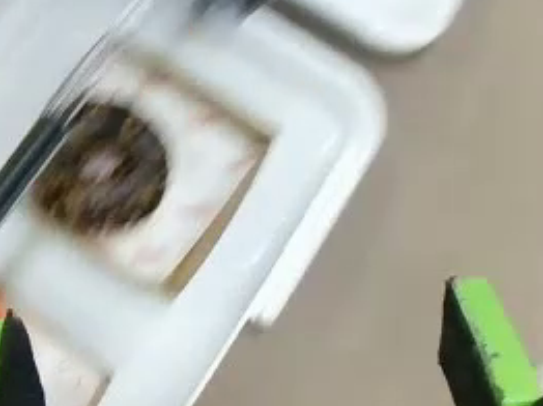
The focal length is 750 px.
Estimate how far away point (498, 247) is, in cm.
50.6
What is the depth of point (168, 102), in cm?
52.1
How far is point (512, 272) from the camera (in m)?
0.499
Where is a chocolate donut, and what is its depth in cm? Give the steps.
Pixel: (104, 179)
Edge pixels: (73, 230), (143, 120)
Apparent size = sqrt((143 - 73)^2 + (230 - 120)^2) = 130 px
Physical size: about 8.7 cm
Distance = focal length * physical size / apparent size = 750 * 8.7 / 130 = 50.2 cm
